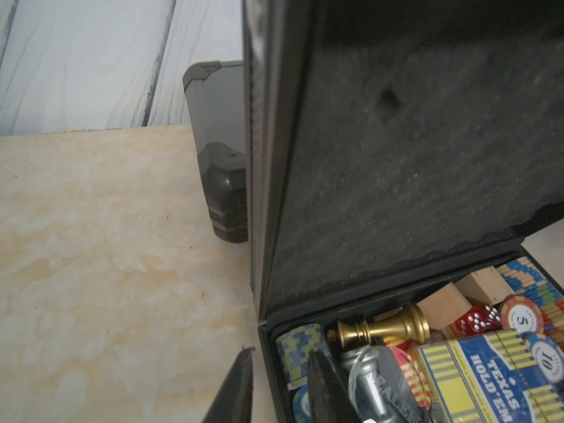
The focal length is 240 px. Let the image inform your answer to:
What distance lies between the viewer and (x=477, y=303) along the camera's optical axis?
0.215m

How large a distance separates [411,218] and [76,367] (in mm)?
267

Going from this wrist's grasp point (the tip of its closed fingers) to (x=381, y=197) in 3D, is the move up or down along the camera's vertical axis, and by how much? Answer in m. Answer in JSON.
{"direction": "up", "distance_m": 0.059}

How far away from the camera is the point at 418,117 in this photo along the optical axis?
6.9cm

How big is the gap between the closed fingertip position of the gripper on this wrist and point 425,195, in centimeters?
9.2

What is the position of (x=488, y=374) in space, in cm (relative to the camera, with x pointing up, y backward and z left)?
(-10.9, -17.2, -14.8)

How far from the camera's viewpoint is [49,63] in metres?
0.298

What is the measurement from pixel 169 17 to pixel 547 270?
21.08 inches

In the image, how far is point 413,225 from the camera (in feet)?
0.465

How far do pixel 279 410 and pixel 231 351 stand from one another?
0.066 metres

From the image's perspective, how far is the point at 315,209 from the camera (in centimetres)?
8.6

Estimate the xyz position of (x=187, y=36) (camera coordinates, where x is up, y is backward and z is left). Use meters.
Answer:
(0.219, -0.321, 0.128)

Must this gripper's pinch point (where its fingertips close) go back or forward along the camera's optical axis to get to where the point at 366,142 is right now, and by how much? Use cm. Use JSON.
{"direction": "back", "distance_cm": 2.4}

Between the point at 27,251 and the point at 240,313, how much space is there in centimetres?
23.7

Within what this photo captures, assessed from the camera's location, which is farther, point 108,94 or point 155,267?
point 108,94

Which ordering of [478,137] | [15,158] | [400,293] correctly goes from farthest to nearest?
[15,158] → [400,293] → [478,137]

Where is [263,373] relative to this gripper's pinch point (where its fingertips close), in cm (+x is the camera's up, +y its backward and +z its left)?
(-7.4, -10.2, 1.2)

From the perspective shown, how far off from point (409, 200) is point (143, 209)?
0.285 metres

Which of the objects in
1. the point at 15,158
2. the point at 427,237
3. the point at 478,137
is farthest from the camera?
the point at 15,158

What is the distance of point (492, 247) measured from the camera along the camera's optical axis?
23.5 cm

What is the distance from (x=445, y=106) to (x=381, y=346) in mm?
166

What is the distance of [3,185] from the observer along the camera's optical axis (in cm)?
28.4

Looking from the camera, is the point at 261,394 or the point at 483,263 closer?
the point at 261,394

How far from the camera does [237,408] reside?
61 millimetres

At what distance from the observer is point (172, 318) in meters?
0.211

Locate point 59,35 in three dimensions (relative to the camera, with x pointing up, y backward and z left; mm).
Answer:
(198, -282, 269)

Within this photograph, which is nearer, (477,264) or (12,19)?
(477,264)
